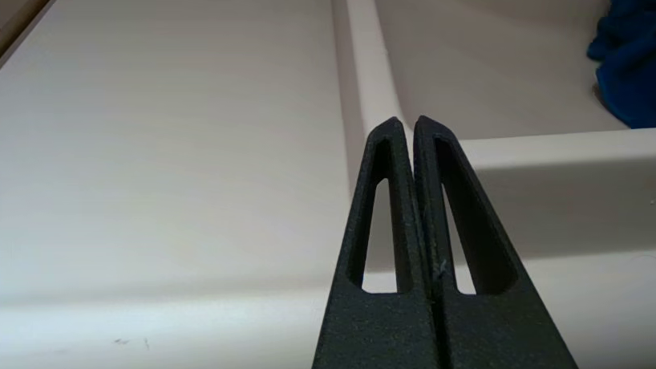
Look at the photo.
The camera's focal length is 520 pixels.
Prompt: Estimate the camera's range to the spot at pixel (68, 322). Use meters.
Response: 0.200

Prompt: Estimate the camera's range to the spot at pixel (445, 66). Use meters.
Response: 0.405

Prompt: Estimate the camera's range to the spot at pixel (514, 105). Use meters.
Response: 0.388

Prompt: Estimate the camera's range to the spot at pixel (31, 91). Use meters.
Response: 0.321

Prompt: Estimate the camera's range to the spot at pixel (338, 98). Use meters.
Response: 0.308

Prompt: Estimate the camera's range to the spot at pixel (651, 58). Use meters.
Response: 0.379

